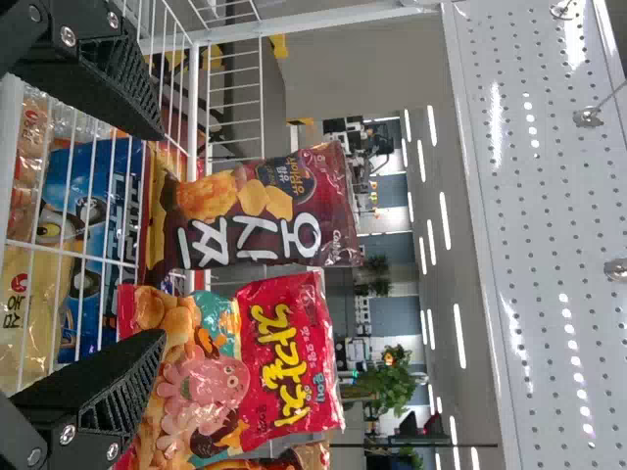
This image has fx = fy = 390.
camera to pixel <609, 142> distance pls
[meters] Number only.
0.411
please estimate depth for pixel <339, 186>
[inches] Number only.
18.1
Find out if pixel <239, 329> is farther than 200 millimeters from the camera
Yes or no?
yes
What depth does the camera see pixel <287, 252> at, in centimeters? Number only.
40.9
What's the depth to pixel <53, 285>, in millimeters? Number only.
373
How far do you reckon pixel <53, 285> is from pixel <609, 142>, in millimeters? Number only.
592
